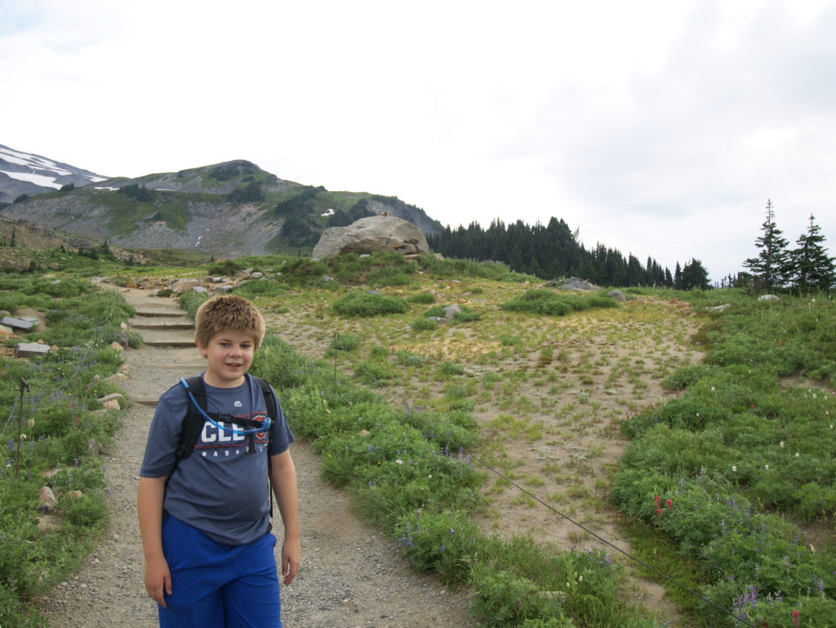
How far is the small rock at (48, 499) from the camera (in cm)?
478.1
